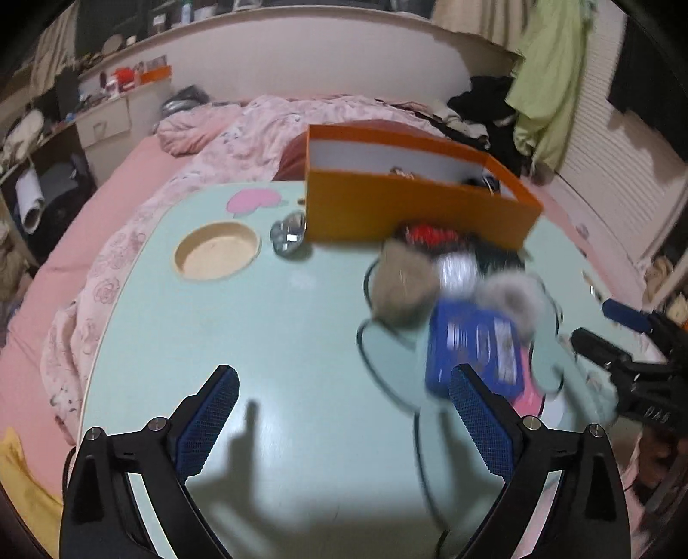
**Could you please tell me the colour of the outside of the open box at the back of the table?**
Orange

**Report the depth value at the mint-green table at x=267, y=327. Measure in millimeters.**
160

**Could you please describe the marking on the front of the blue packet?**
It has whitish markings on its blue front, though they are too blurry to read.

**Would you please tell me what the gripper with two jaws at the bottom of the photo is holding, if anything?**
It isn't holding anything; its jaws are open and empty above the table.

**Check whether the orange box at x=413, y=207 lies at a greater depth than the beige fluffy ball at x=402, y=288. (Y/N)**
Y

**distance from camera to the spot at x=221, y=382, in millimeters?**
95

